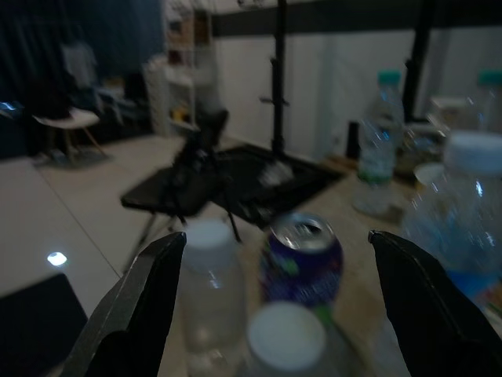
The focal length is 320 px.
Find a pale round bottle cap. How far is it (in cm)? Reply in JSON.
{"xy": [212, 243], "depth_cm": 20.4}
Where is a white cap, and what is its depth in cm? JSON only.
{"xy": [286, 337], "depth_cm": 14.2}
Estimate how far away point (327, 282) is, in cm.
24.5
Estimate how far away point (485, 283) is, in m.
0.173
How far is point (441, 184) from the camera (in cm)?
17.9
